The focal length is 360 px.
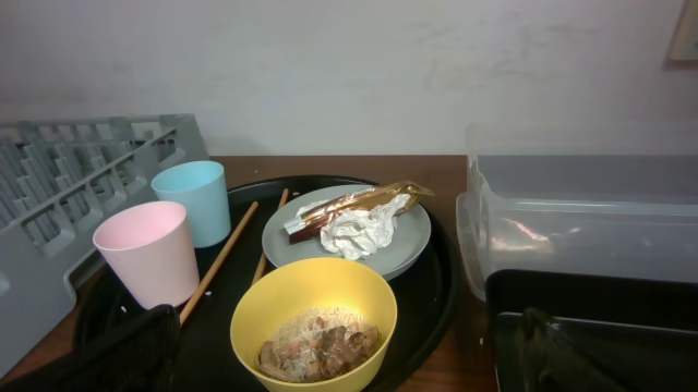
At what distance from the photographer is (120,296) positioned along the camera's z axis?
353 millimetres

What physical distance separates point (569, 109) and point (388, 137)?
0.942 feet

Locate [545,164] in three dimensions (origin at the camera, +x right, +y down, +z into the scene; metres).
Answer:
(0.256, -0.038, 0.450)

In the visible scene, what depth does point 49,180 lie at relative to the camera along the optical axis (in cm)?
57.6

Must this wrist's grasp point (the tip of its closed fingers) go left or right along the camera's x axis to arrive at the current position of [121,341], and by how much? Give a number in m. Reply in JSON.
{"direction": "left", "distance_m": 0.046}

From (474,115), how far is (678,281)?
14.78 inches

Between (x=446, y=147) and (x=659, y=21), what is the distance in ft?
1.073

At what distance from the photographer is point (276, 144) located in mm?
659

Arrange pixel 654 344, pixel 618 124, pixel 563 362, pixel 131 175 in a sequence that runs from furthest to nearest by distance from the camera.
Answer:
pixel 618 124 > pixel 131 175 > pixel 654 344 > pixel 563 362

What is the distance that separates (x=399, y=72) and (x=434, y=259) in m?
0.331

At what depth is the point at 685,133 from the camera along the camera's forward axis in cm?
53.9

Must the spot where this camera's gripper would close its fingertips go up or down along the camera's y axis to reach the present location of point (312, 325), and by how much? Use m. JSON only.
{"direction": "down", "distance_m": 0.073}

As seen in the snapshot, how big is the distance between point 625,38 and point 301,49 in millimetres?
475

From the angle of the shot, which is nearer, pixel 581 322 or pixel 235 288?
pixel 581 322

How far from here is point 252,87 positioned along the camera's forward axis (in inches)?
24.23

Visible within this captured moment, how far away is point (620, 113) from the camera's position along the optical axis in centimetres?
54.3

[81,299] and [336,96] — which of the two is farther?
[336,96]

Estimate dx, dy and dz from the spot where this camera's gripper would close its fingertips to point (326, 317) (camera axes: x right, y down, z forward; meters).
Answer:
(-0.016, 0.069, 0.205)

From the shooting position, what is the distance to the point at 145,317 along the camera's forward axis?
0.269 feet

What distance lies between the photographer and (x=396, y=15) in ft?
1.741

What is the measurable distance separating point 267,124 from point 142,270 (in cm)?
39.6

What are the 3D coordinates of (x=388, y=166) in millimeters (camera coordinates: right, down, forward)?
(72, -48, 591)

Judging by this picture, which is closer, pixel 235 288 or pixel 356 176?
pixel 235 288

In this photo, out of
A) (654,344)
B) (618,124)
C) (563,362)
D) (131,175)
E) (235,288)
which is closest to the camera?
(563,362)

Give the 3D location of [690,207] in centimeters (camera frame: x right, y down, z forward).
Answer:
(23.8, 0.9, 24.2)

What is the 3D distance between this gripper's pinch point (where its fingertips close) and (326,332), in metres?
0.201

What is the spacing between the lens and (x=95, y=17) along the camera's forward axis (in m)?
0.600
